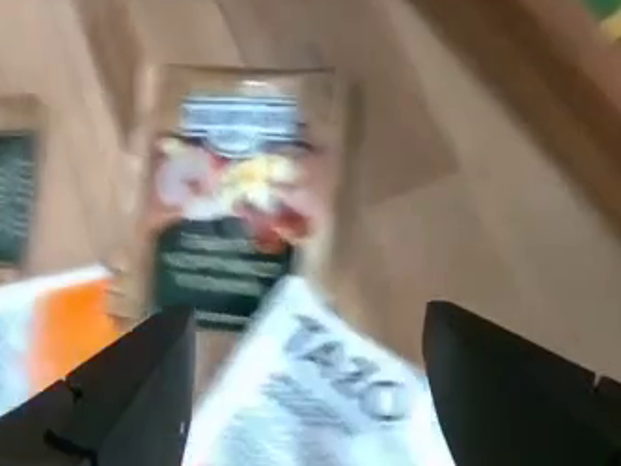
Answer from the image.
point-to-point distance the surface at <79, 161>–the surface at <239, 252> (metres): 0.06
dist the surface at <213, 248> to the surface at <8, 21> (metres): 0.11
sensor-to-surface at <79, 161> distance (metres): 0.18
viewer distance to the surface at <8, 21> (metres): 0.19
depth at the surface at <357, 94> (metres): 0.17
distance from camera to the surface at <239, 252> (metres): 0.16
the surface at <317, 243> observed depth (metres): 0.16
